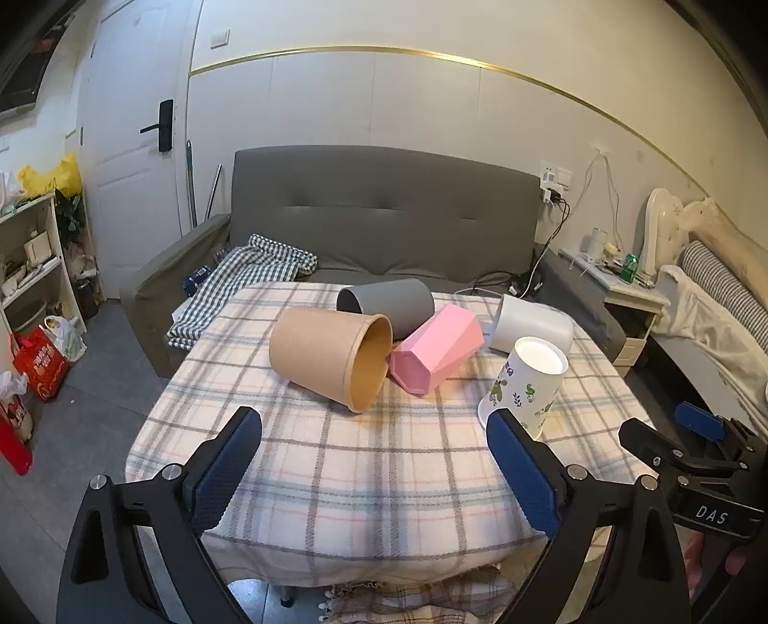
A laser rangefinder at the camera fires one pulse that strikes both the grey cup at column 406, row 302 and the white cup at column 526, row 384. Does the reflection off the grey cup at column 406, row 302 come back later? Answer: yes
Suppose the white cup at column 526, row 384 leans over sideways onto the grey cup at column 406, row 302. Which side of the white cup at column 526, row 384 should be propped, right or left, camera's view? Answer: left
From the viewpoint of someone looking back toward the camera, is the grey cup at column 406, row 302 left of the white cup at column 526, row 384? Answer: no
